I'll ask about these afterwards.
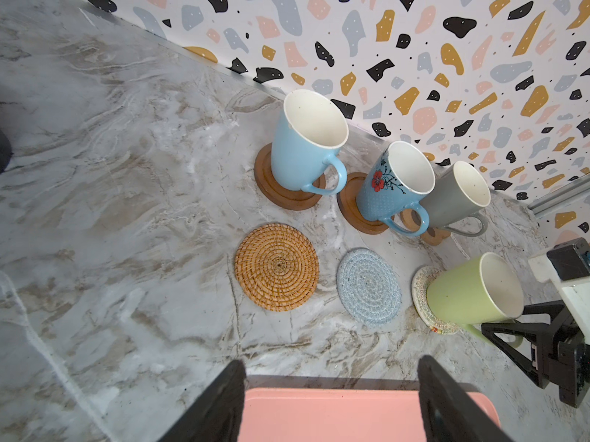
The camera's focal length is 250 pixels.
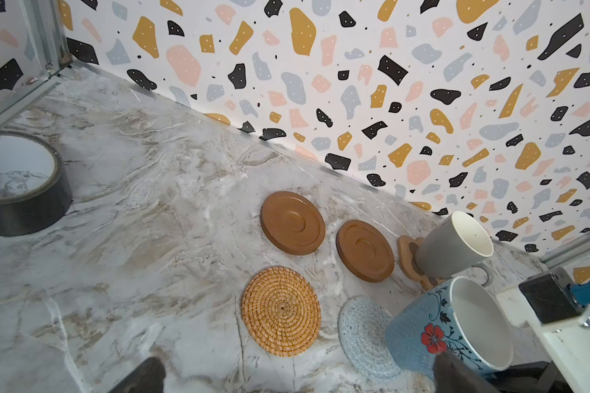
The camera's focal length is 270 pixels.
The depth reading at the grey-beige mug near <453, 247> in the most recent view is 16.9 inches.
